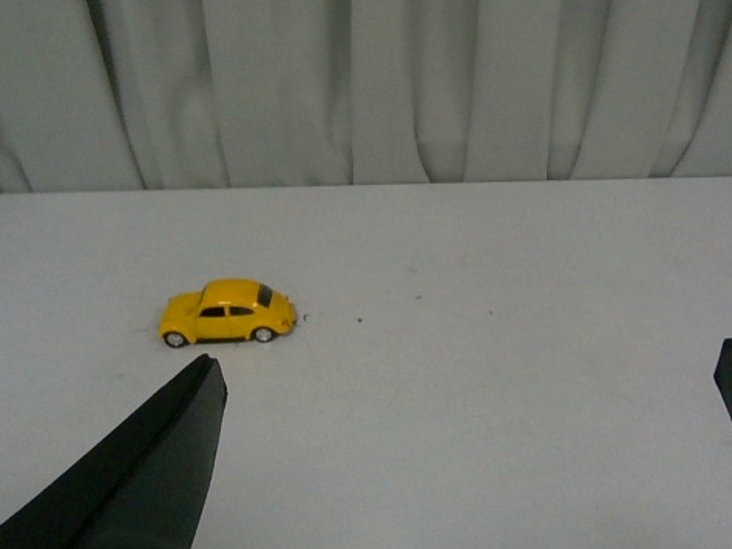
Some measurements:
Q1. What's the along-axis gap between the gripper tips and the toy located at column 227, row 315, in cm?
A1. 28.8 centimeters

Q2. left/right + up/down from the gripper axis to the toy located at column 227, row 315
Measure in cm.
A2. left: 13.4 centimeters / down: 22.2 centimeters

